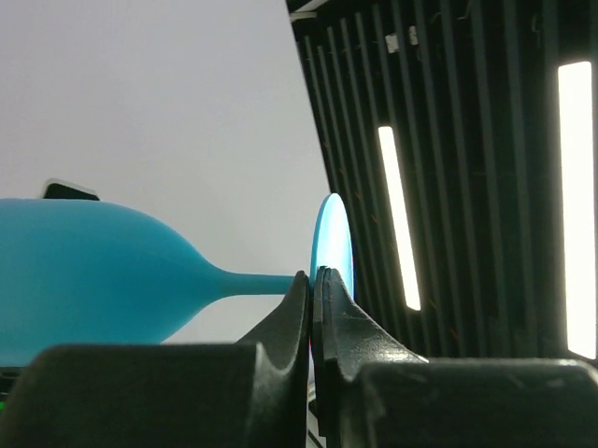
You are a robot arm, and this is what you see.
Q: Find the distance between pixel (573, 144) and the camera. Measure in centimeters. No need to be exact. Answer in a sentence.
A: Along the camera's viewing axis, pixel (573, 144) is 137 cm out.
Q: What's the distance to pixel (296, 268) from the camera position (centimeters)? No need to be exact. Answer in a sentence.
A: In camera coordinates, pixel (296, 268) has a depth of 82 cm.
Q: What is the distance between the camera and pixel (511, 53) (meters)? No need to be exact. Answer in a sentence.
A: The range from the camera to pixel (511, 53) is 1.47 m.
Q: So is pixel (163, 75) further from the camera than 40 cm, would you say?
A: yes
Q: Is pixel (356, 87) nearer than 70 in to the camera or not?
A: no
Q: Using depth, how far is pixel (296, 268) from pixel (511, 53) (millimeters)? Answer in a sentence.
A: distance from pixel (296, 268) to pixel (511, 53) is roughly 1267 mm
